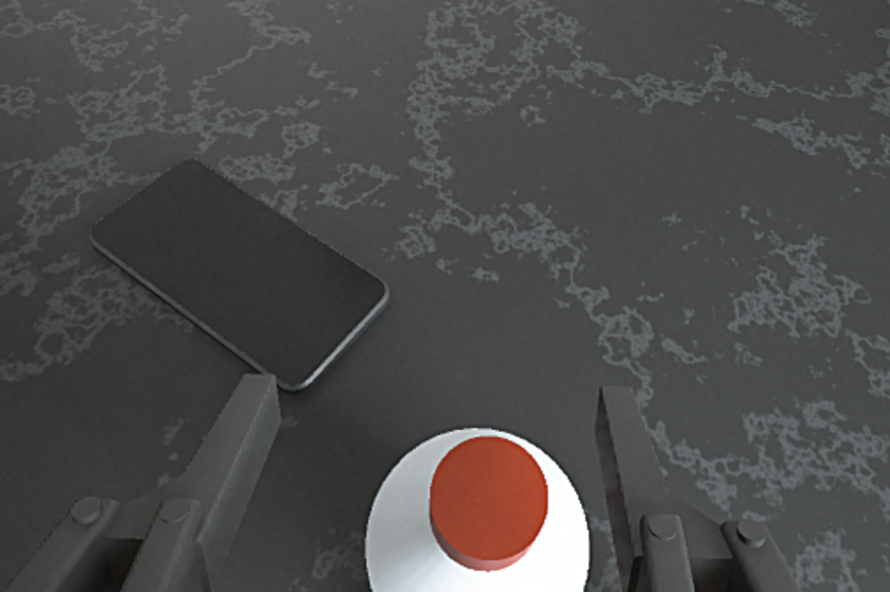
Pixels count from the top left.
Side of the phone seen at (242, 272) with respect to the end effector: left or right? Left.
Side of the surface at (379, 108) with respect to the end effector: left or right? Left.
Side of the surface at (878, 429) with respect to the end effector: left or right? Right.
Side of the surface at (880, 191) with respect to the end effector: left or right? Right.
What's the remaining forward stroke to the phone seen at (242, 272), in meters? About 0.185 m.
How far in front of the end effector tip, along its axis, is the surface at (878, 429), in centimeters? About 14.2 cm.
